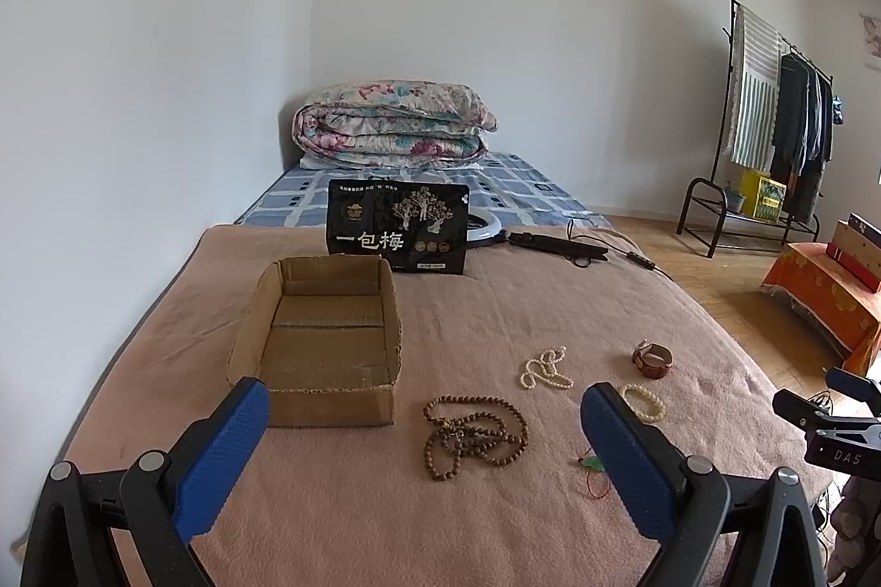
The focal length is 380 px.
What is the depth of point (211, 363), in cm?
40.3
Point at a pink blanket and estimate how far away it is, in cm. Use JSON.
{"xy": [334, 538], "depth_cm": 24.6}
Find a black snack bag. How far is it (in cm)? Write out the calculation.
Position in the image: (415, 225)
Edge pixels: (326, 221), (466, 230)
Size in the image = sqrt((466 - 326)^2 + (230 - 221)^2) = 140 px
Real size ≈ 23.4 cm
Distance from the camera = focal length * real size / size in the image = 380 * 23.4 / 140 = 63.5 cm
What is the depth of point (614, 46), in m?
1.55
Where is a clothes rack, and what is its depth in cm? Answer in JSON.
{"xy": [716, 206], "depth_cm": 166.7}
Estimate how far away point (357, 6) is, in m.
1.41
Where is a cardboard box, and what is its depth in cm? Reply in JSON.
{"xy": [321, 329], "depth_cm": 47.8}
